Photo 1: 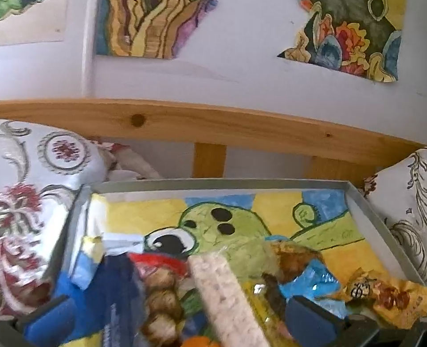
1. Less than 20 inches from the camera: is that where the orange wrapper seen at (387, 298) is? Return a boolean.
True
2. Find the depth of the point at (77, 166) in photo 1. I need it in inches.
14.3 inches
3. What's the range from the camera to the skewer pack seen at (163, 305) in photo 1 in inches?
9.9 inches
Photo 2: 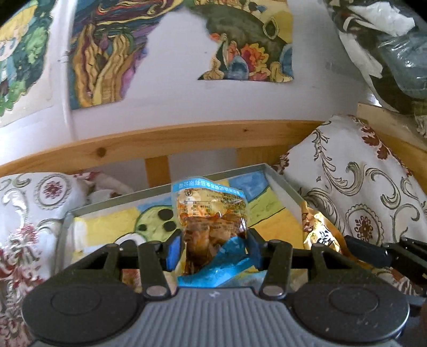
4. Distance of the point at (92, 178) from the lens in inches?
13.1 inches
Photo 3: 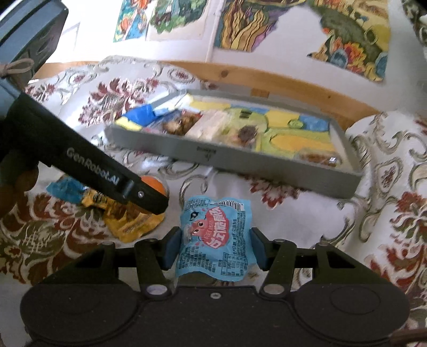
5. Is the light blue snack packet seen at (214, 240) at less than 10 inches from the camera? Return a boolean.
True
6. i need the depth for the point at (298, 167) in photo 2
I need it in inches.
12.7 inches
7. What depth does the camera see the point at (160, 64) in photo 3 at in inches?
17.3 inches
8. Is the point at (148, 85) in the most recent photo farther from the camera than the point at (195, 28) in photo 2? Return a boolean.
True
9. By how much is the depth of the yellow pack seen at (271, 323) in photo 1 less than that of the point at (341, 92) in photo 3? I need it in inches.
6.9 inches
